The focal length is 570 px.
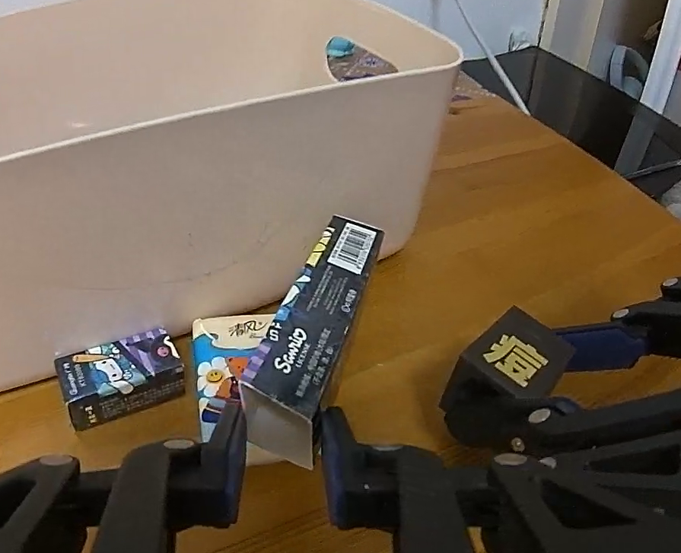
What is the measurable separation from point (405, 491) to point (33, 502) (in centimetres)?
5.9

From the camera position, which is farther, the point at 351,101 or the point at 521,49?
the point at 521,49

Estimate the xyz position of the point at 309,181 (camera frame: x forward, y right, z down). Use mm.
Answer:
(225, -12, -38)

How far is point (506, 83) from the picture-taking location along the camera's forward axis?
59.9cm

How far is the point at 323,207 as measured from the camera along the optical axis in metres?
0.24

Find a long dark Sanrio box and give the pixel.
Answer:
(314, 320)

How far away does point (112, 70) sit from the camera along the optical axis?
0.34 meters

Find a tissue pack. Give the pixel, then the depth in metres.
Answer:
(224,374), 0.216 metres

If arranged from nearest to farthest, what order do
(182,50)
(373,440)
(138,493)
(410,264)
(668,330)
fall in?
(138,493), (668,330), (373,440), (410,264), (182,50)

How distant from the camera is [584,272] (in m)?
0.33

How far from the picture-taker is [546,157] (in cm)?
44.9

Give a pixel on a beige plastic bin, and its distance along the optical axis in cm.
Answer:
[131, 182], 17.6 cm

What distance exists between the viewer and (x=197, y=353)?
0.737 feet

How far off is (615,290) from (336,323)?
23.5 cm

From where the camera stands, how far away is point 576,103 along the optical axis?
664 mm

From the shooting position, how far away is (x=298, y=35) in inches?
14.53

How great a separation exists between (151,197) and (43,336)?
7.4 centimetres

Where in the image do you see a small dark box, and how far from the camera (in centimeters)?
[120,376], 20.9 centimeters

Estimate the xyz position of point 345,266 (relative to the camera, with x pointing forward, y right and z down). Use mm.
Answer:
(186, 2, -3)

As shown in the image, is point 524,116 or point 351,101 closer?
point 351,101

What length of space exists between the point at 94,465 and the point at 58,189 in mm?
111
